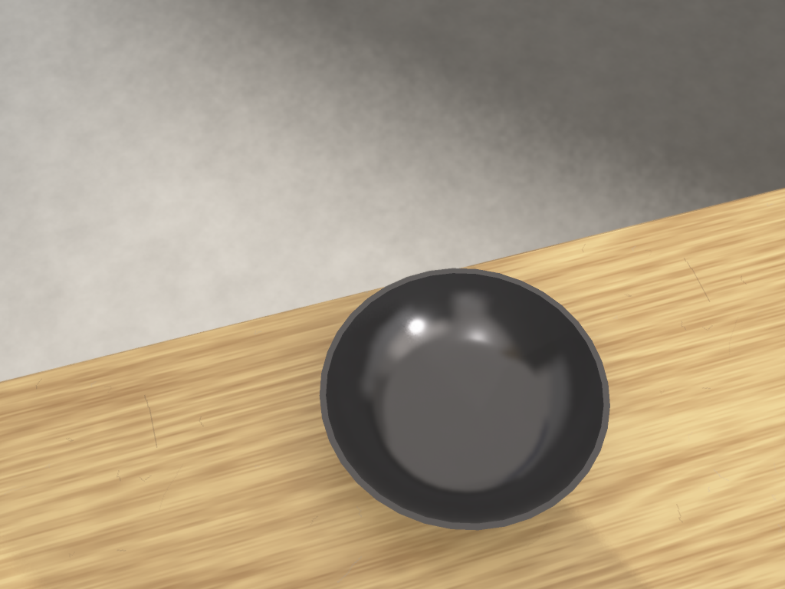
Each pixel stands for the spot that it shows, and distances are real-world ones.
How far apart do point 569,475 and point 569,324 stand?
0.076 metres

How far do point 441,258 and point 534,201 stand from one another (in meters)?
0.201

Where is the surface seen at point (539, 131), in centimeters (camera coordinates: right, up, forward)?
(26.4, 29.3, 183.0)

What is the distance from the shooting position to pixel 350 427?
484 mm

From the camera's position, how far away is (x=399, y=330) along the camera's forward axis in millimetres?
515

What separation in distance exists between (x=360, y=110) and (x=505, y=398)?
1.404 meters

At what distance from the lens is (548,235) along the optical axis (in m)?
1.710

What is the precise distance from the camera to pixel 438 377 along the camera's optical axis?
0.515 meters

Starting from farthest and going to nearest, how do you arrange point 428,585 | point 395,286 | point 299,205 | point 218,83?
point 218,83, point 299,205, point 395,286, point 428,585

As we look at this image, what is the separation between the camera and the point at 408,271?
167.1 centimetres

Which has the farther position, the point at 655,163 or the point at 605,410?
the point at 655,163

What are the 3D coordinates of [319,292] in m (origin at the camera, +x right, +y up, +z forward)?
(-0.118, 0.003, 1.648)

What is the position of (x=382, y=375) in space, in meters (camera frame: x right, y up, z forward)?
(-0.005, -0.040, 0.510)

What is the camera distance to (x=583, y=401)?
0.488 m

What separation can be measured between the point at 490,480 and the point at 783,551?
13.9 cm

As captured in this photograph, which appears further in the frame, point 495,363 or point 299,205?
point 299,205

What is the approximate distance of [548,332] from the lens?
0.507 meters

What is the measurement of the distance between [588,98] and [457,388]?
1457 millimetres

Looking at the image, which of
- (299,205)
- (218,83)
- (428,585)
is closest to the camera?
(428,585)

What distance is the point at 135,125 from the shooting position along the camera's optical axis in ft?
6.008

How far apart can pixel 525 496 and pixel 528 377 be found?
2.65 inches

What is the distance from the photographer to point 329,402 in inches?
18.70

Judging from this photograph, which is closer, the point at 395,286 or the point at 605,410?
the point at 605,410
